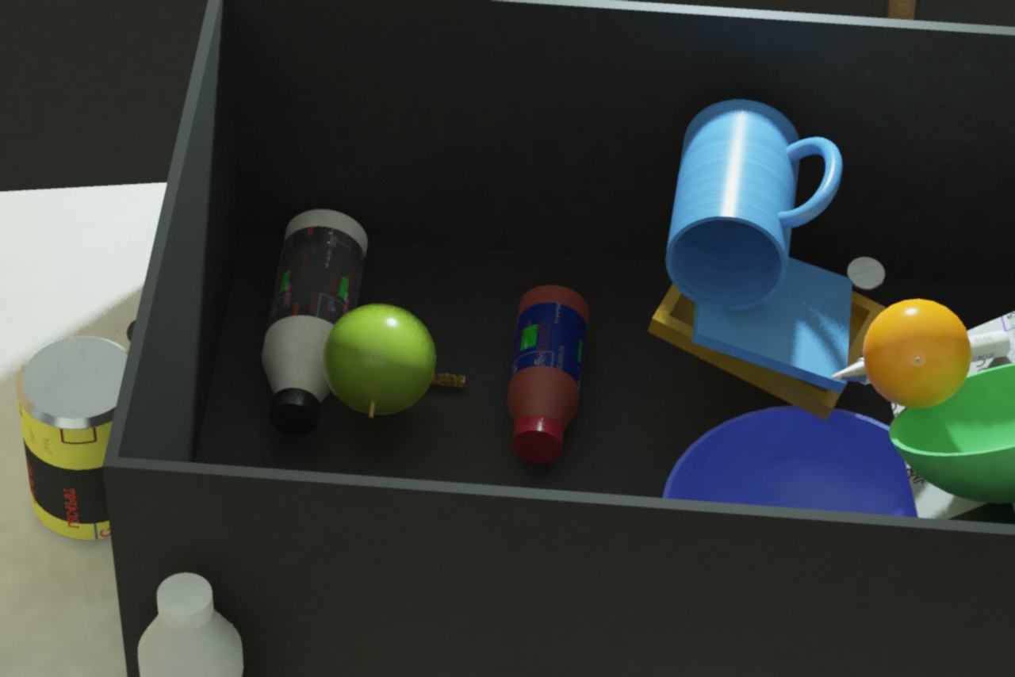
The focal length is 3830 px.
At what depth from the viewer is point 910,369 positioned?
215.6cm

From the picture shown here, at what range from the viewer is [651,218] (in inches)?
96.21

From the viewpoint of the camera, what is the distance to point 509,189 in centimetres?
243.8

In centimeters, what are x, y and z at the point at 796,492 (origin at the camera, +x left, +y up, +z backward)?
(-17.6, -9.4, -232.5)

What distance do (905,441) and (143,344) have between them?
434mm

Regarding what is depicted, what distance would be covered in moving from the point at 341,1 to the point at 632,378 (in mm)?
300

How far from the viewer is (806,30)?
2313mm

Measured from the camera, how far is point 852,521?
2.04m

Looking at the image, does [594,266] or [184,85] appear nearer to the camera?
[594,266]

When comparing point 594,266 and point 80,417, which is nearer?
point 80,417

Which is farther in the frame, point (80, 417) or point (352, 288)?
point (352, 288)

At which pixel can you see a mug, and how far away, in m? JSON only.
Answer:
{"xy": [741, 203], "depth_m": 2.244}

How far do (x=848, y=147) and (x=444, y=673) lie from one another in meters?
0.45

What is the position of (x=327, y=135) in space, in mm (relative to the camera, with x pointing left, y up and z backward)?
(114, 128, -2419)

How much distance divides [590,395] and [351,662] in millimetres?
302

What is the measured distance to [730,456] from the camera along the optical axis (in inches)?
91.12

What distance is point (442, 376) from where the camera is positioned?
2.39 m

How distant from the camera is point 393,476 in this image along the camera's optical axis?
2347 millimetres

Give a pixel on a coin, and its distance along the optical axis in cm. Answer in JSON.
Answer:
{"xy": [866, 273], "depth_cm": 234.6}
